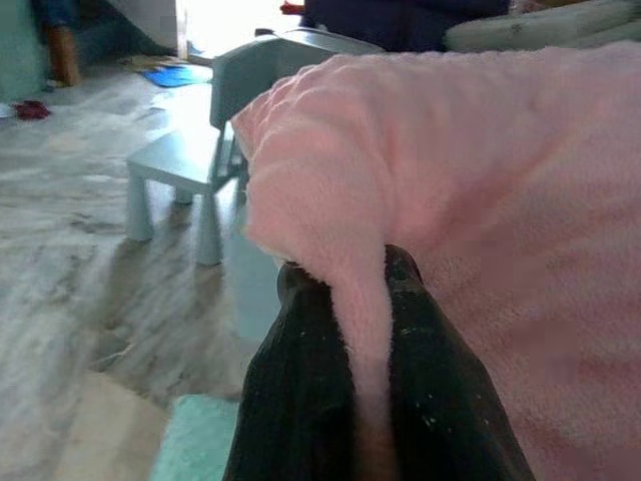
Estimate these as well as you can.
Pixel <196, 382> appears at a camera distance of 98.1 cm.
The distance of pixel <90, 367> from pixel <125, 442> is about 21.1 cm.
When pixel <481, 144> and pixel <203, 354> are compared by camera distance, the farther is pixel <203, 354>.
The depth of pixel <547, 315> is 8.8 cm.
